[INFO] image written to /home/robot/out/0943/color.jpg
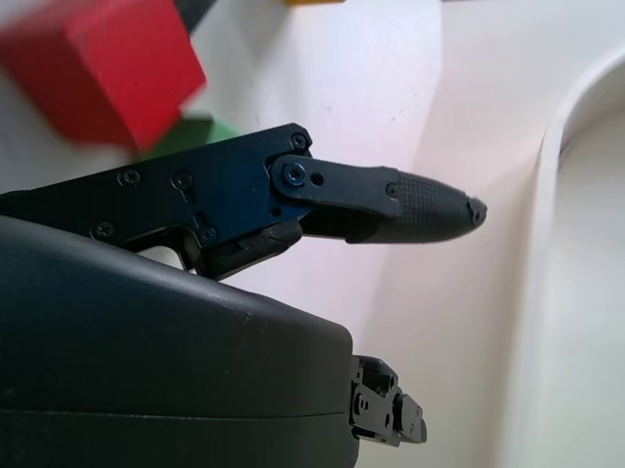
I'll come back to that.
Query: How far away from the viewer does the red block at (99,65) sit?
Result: 13.0 centimetres
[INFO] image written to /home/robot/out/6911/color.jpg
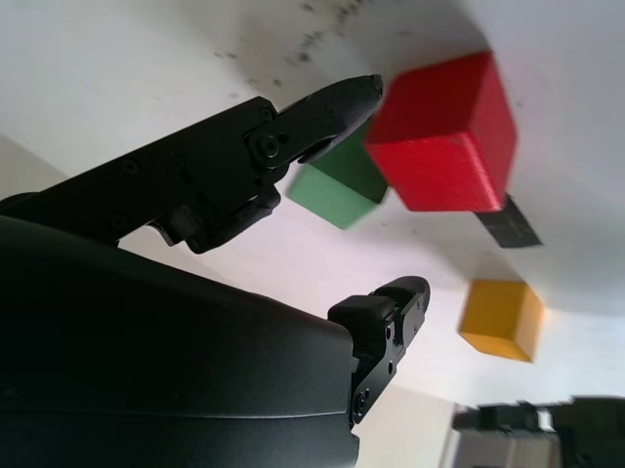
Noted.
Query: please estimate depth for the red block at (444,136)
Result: 14.6 centimetres
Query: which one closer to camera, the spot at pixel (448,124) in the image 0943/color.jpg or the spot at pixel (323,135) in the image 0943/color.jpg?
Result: the spot at pixel (323,135) in the image 0943/color.jpg
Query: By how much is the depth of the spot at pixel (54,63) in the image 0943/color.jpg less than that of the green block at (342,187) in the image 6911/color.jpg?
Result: 8.1 centimetres
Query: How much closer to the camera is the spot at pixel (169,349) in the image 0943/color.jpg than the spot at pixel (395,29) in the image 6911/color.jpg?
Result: 10.7 centimetres
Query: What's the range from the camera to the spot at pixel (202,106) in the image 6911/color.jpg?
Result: 27.6 centimetres
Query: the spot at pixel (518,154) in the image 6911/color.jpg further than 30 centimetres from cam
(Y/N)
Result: N
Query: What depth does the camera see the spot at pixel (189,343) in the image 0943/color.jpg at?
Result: 6.1 centimetres
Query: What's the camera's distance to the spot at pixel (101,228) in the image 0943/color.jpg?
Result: 7.3 centimetres
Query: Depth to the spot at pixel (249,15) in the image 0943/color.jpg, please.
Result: 26.0 centimetres
